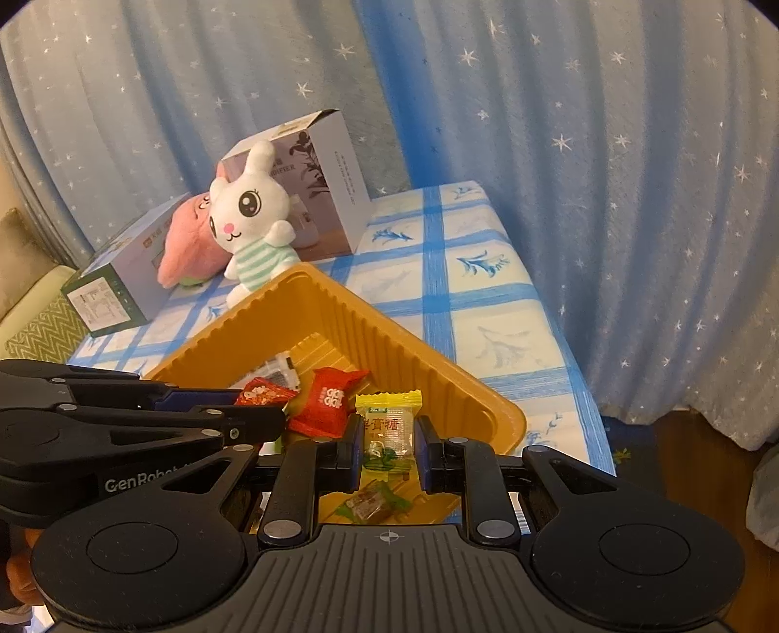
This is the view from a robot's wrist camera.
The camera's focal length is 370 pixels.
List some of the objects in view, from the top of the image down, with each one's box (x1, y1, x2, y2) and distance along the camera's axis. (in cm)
- purple cardboard box: [221, 110, 373, 261], 39.2 cm
- white rabbit plush toy: [209, 140, 299, 307], 36.6 cm
- pink plush toy: [157, 192, 231, 288], 48.2 cm
- purple cardboard box: [61, 193, 190, 336], 46.6 cm
- orange plastic bin: [147, 263, 526, 523], 35.7 cm
- green candy packet: [335, 480, 412, 525], 21.6 cm

